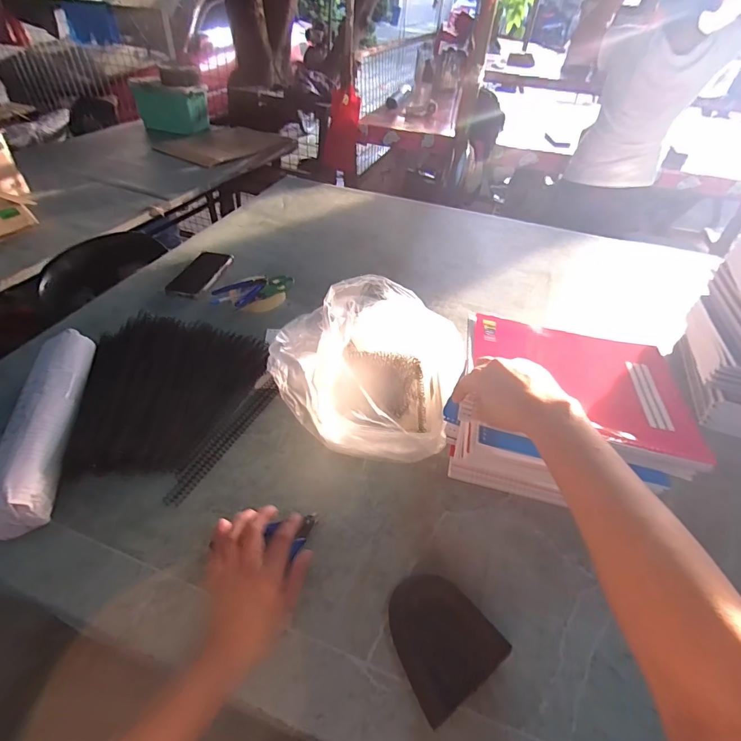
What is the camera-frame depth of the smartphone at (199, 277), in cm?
85.7
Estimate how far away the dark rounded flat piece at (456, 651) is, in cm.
39.3
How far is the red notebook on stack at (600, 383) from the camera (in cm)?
49.6
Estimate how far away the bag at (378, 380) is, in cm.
61.1
